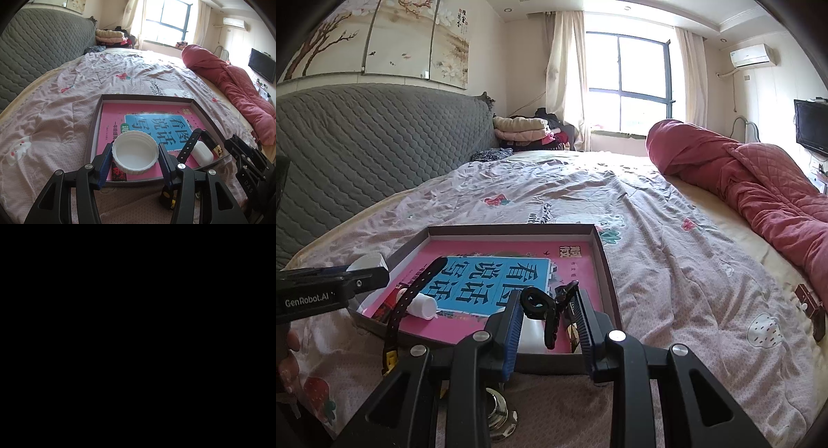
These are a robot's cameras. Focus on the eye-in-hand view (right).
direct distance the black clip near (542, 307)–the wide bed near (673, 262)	24.1 cm
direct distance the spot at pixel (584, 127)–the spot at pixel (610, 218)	245.7 cm
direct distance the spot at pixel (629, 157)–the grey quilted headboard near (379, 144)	147.5 cm
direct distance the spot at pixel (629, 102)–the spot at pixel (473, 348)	386.5 cm
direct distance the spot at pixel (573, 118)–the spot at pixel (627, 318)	274.3 cm
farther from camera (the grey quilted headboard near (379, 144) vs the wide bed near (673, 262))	the grey quilted headboard
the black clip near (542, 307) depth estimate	11.2 cm
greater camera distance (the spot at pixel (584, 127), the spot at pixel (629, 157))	the spot at pixel (584, 127)
